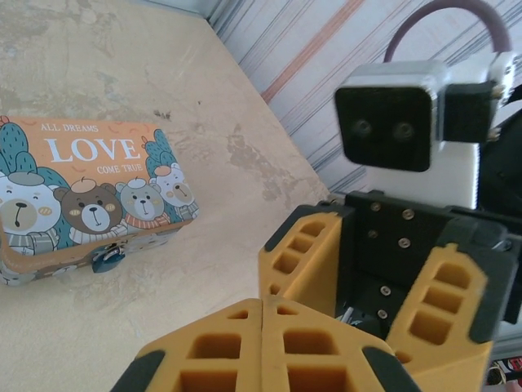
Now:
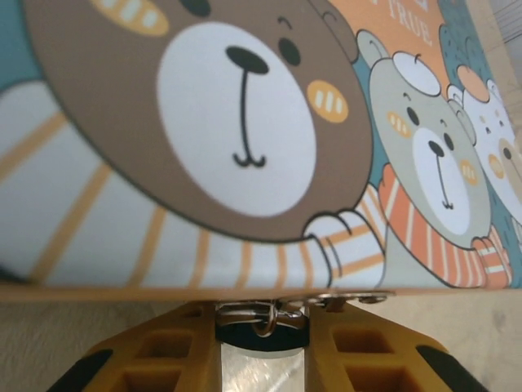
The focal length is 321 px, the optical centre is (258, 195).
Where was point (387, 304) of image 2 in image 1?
[187, 275]
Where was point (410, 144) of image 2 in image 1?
[133, 207]
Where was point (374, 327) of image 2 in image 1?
on the gripper
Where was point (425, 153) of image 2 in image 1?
[138, 208]
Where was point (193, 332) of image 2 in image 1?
on the gripper
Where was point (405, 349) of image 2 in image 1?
on the gripper
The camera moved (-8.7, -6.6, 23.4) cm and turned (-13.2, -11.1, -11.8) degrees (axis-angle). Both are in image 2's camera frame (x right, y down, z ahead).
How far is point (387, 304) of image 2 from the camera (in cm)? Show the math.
Same point in image 1: (187, 275)
Lens distortion: small
With the camera's turn undone = (187, 275) rotated by (13.2, 11.1, 11.8) degrees = (245, 190)
Shift in x = 245 - 387 = -142 px
Pixels from centre = 245 - 258 = -13 px
Depth = (focal length × move right - pixels from centre × move ahead) / shift = (321 × (-8.7) - (-13) × 23.4) / (-142) = (-2792.7 - (-304.2)) / (-142) = -2488.5 / (-142) = 17.5 cm
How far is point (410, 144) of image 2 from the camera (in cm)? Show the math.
Same point in image 1: (133, 207)
Lens distortion: small
With the camera's turn undone = (133, 207) rotated by (13.2, 11.1, 11.8) degrees = (206, 115)
Shift in x = 206 - 410 = -204 px
Pixels from centre = 206 - 258 = -52 px
Depth = (focal length × move right - pixels from centre × move ahead) / shift = (321 × (-8.7) - (-52) × 23.4) / (-204) = (-2792.7 - (-1216.8)) / (-204) = -1575.9 / (-204) = 7.7 cm
